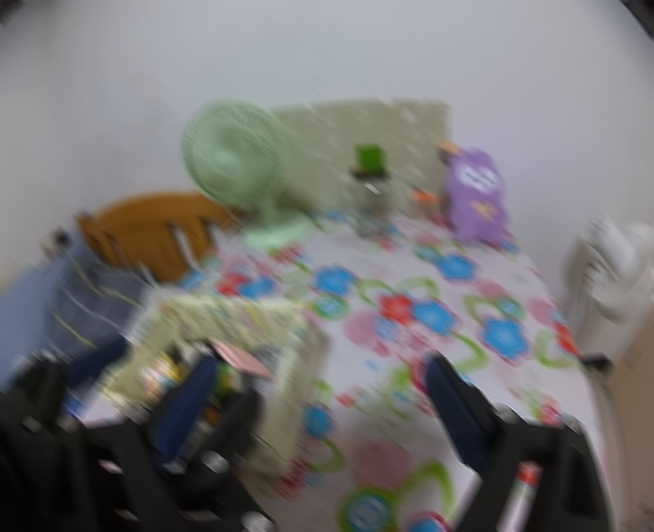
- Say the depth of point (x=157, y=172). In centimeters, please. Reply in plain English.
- Point (x=157, y=172) appears at a camera distance of 73.2 cm.
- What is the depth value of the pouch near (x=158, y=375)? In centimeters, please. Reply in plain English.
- From the viewpoint of this photo, the pouch near (x=158, y=375) is 22.2 cm away.
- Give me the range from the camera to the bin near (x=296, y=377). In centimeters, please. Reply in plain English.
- The camera depth at the bin near (x=296, y=377) is 22.0 cm.
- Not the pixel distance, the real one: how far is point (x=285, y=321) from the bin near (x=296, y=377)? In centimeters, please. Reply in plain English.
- distance from point (x=285, y=321) to the bin near (x=296, y=377) is roughly 7.5 cm
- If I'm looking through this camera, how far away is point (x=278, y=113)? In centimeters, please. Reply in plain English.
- Point (x=278, y=113) is at a depth of 58.7 cm.
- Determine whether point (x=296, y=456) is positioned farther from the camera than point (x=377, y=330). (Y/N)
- N
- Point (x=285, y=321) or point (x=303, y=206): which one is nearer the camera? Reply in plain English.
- In the comparison between point (x=285, y=321) and point (x=303, y=206), the closer to the camera is point (x=285, y=321).
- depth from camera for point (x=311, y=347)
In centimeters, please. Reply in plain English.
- The range from the camera to point (x=311, y=347) is 27.0 cm.
